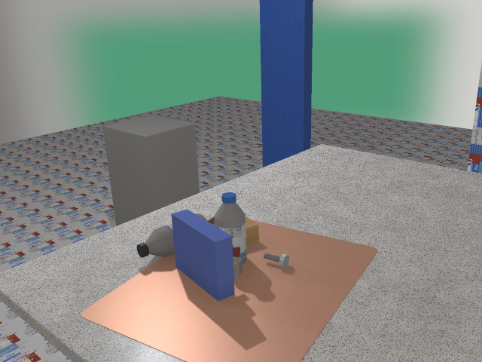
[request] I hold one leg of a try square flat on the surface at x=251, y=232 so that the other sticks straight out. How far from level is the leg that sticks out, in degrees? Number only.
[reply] 0
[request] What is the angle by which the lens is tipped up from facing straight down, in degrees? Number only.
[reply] 70
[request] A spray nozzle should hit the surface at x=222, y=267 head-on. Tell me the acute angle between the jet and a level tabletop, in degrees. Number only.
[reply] 0
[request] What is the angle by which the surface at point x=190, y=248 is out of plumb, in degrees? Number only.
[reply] 0
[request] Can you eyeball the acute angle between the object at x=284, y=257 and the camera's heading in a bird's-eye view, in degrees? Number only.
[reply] 57
